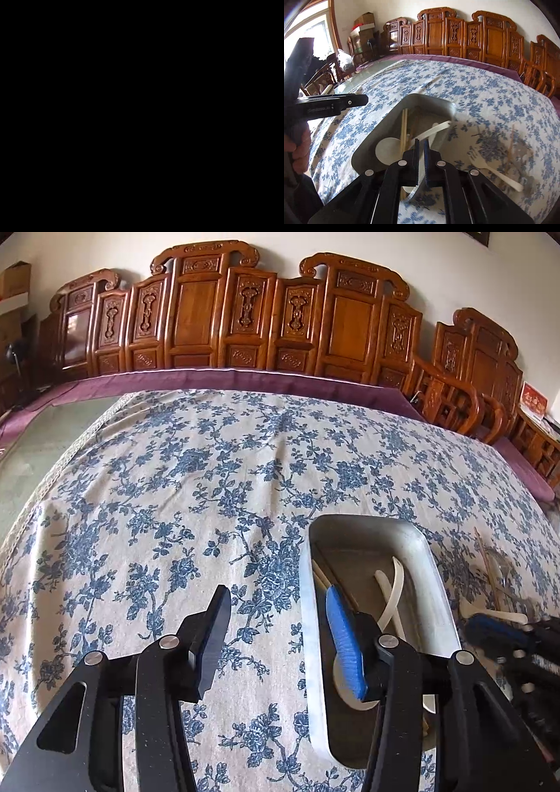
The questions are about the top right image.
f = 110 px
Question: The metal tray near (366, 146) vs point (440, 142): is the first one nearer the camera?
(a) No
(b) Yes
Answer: b

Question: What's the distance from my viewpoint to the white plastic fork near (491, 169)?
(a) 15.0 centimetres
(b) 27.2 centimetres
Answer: a

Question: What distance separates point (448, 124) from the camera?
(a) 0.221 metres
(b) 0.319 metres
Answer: a

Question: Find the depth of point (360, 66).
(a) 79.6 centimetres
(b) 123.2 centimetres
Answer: b

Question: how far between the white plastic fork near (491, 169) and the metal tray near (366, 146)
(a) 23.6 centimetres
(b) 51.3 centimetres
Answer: a

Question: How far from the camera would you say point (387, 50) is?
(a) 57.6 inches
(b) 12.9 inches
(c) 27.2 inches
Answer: a

